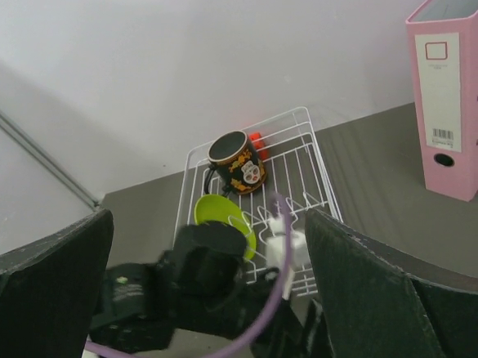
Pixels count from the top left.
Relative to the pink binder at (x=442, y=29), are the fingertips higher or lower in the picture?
The fingertips are lower in the picture.
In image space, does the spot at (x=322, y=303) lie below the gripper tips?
Yes.
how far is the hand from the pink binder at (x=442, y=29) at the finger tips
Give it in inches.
15.2 in away.
